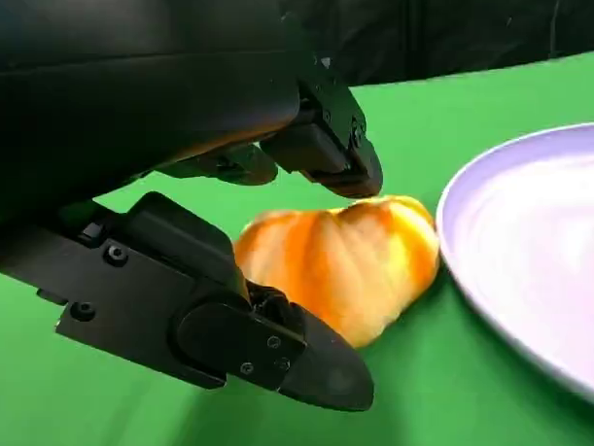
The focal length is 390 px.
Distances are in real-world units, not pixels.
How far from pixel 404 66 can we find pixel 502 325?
72.0cm

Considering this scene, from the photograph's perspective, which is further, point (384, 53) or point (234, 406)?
point (384, 53)

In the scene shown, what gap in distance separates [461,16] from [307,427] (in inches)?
29.60

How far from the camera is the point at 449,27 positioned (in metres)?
0.69

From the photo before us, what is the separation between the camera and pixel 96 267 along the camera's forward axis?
7.7 centimetres

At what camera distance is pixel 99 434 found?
15.8 centimetres

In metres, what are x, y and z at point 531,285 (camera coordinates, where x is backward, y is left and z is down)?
(-0.168, -0.105, 0.028)

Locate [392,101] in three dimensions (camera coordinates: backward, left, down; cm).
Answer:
(-39.6, -9.9, -12.7)

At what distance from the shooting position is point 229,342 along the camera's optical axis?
8.7 cm

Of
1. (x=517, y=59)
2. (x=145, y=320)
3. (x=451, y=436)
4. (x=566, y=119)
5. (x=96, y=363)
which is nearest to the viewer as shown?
(x=145, y=320)

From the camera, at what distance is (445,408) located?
0.14 m

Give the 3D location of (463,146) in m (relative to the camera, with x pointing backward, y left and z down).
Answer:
(-0.288, -0.127, -0.059)

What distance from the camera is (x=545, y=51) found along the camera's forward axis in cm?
67.9

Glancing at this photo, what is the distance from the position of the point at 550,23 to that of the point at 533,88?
43.9 cm

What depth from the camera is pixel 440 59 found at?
0.72 m

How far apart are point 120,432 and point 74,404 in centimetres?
3.3

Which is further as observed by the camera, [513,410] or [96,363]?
[96,363]

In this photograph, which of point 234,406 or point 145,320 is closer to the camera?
point 145,320

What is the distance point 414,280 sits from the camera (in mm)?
156

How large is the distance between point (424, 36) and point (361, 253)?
2.283ft

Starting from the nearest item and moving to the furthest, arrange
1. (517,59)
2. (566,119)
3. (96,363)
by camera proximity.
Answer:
1. (96,363)
2. (566,119)
3. (517,59)

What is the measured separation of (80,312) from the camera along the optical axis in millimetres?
79
